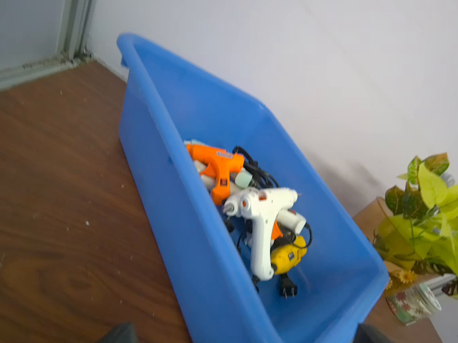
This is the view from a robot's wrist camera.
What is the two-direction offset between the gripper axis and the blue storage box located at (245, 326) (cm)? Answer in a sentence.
The alignment correction needed for the blue storage box located at (245, 326) in gripper coordinates is 0.3 cm to the right and 4.1 cm down.
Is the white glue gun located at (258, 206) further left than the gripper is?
No
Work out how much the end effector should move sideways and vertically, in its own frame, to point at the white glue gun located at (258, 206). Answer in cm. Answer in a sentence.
The sideways and vertical offset from the gripper's axis to the white glue gun located at (258, 206) is 2.4 cm to the right and 5.4 cm down.
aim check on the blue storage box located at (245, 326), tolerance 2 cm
No
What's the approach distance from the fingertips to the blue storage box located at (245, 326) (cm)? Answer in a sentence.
Only counting the approach direction, the blue storage box located at (245, 326) is forward of the fingertip plane by 3.0 cm.
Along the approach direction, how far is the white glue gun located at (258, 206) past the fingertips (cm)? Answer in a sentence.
Depth-wise, along the approach, the white glue gun located at (258, 206) lies in front of the fingers by 19.8 cm.
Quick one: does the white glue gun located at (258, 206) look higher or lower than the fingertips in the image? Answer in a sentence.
In the image, the white glue gun located at (258, 206) appears higher than the fingertips.
